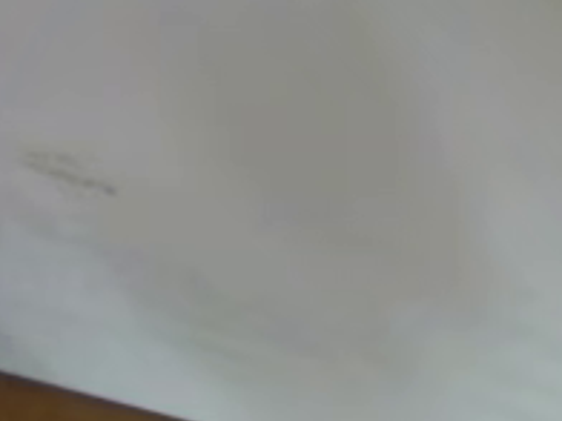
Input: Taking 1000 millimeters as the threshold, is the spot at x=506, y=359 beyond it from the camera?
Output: No.
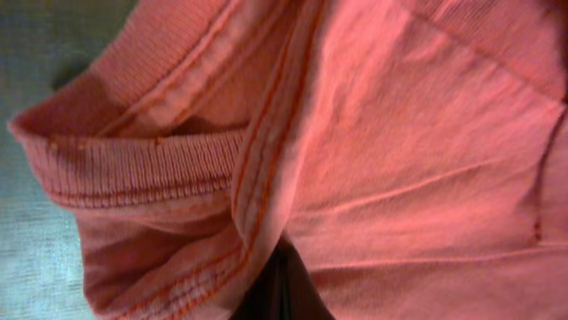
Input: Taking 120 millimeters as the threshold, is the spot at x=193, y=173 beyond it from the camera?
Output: No.
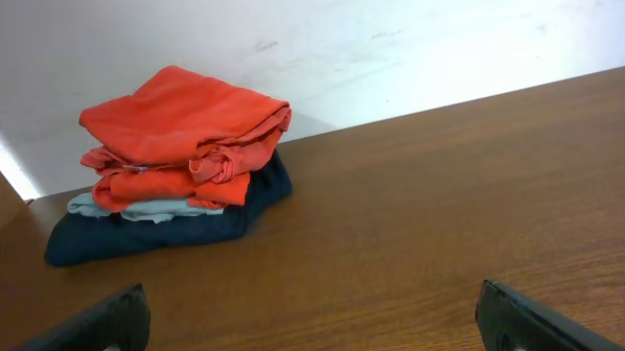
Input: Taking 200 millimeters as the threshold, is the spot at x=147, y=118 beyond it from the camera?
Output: Yes.
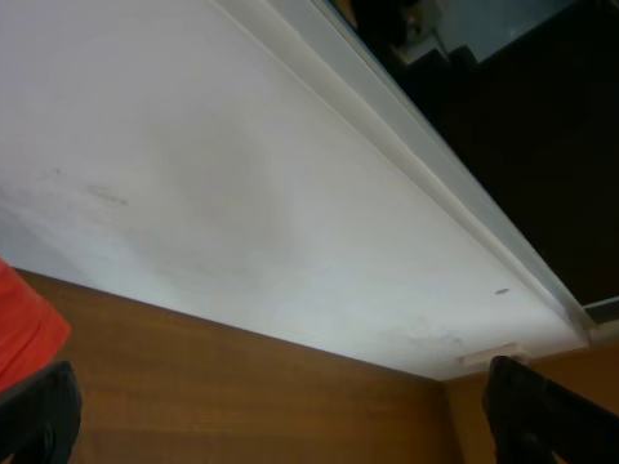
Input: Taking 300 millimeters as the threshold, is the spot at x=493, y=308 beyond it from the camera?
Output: Yes.
